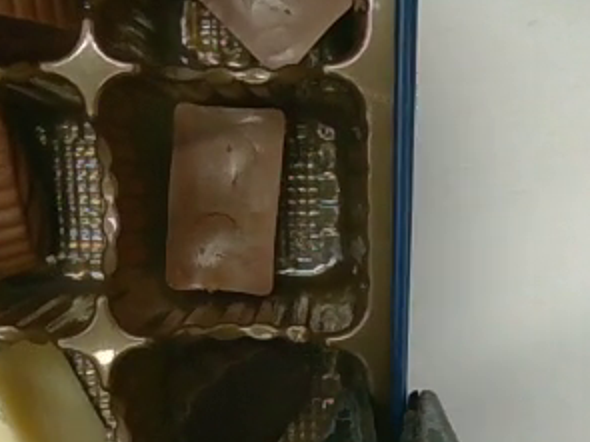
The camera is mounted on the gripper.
the brown bar at (227,157) measured width: 22 mm
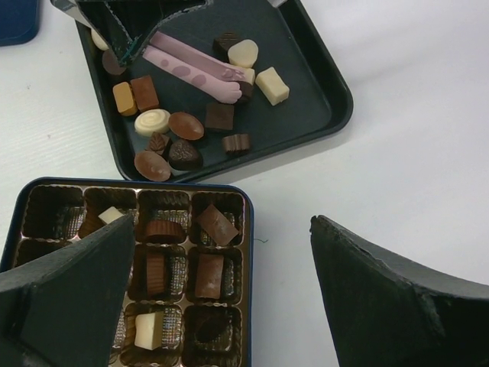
the chocolate at (185,158) measured width: 29 mm
